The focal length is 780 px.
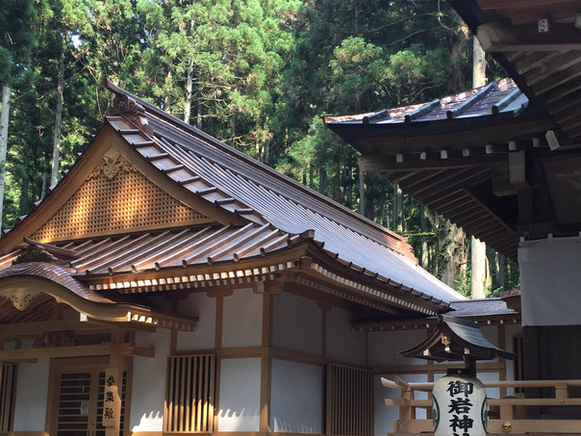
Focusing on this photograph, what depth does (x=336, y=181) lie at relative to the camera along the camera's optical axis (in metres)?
29.4

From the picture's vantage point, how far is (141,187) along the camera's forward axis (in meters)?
13.7

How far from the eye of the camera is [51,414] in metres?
12.9

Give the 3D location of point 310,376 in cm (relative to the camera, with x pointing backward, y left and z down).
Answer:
(-1256, -32, 260)

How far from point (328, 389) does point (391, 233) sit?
29.5 feet

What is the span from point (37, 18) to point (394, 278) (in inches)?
678

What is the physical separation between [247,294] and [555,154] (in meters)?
5.88

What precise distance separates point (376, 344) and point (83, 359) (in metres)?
5.34

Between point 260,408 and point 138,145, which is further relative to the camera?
point 138,145

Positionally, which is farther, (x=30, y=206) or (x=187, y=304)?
(x=30, y=206)

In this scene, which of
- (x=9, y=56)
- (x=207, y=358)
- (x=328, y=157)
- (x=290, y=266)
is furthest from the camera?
(x=328, y=157)

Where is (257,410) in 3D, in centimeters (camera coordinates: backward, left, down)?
(-1131, 49, 284)

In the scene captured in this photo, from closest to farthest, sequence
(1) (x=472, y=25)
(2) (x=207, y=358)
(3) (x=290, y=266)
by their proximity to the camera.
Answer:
(1) (x=472, y=25) < (3) (x=290, y=266) < (2) (x=207, y=358)

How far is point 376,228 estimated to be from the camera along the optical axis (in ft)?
68.5

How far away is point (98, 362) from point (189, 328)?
1.71 meters

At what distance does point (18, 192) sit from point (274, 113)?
1217 cm

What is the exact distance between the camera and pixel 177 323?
11846mm

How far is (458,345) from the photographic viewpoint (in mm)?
6101

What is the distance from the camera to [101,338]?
41.1ft

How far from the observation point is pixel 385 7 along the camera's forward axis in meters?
28.7

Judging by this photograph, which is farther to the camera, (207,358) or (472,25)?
(207,358)

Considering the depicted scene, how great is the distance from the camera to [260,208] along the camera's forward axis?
13.7m

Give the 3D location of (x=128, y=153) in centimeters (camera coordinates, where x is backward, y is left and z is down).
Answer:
(-1378, 282, -111)
